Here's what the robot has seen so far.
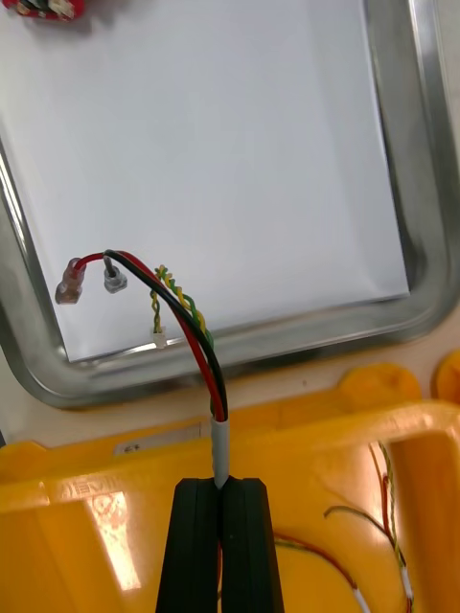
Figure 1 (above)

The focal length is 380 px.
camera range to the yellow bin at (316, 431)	6.8 inches
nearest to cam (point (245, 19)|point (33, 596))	point (245, 19)
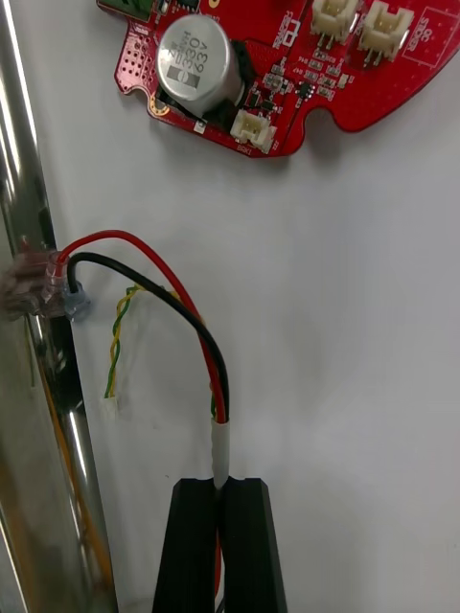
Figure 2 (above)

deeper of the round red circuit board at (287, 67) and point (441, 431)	point (441, 431)
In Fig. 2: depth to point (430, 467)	4.6 inches
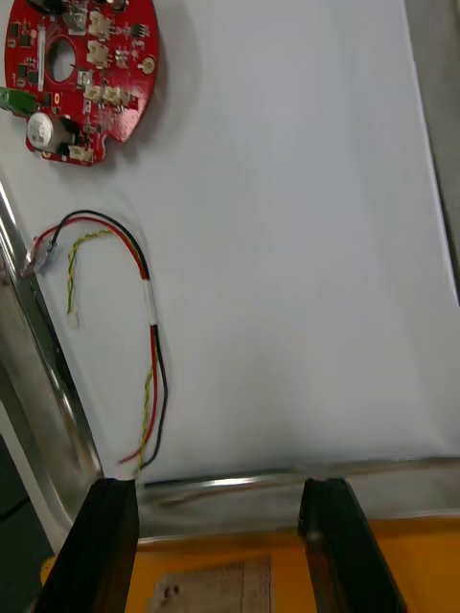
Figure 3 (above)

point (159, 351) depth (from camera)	8.2 inches
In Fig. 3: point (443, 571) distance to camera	6.9 inches
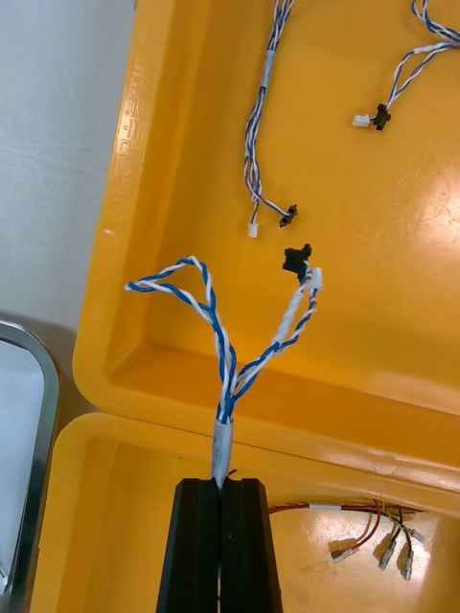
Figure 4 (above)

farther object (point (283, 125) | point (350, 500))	point (350, 500)
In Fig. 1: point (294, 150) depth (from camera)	8.1 inches
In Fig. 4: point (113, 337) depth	7.6 inches
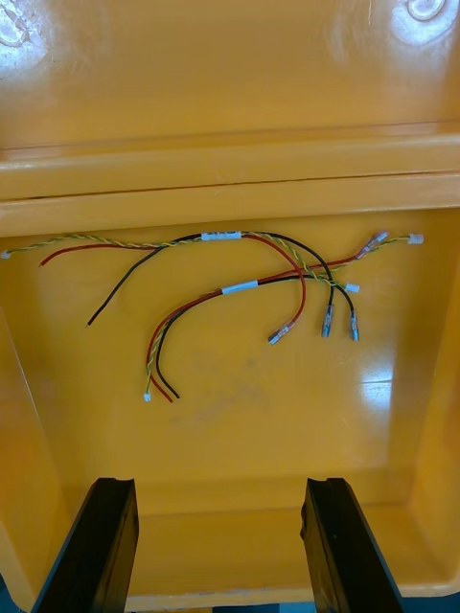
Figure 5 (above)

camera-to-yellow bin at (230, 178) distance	6.2 inches
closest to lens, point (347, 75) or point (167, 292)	point (347, 75)
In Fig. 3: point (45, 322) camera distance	8.7 inches
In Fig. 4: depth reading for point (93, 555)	11.5 inches
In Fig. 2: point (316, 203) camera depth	4.0 inches
